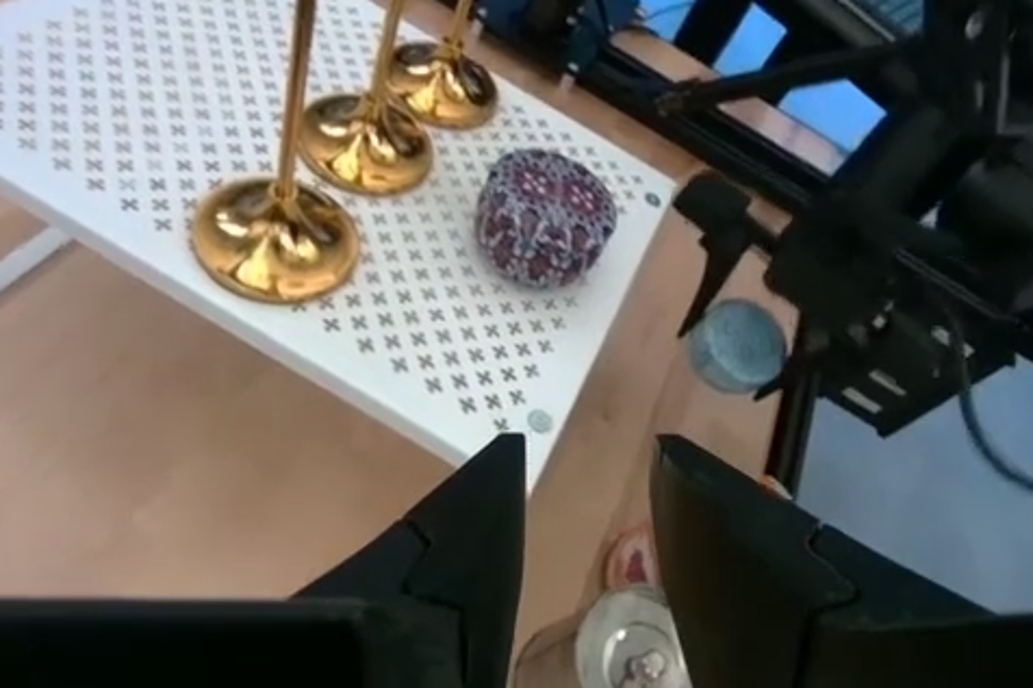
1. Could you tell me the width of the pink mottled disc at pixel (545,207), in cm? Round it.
Around 6 cm across.
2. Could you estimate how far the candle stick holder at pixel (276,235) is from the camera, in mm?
Maybe 283 mm.
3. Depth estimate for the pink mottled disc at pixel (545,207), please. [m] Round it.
0.31 m.
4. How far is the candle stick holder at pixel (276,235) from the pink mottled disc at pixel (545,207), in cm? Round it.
Roughly 11 cm.
